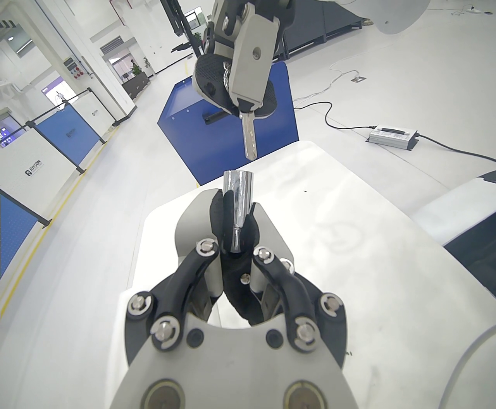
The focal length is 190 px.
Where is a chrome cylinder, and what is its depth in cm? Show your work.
Location: (236, 181)
Edge pixels: (238, 170), (238, 252)
Apparent size = 252 − 170 = 82 px
Actual size ≈ 5.1 cm
Depth = focal length × actual size ÷ apparent size = 190 × 5.1 ÷ 82 = 11.8 cm
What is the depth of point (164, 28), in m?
5.195
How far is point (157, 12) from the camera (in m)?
4.901
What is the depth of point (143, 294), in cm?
7.4
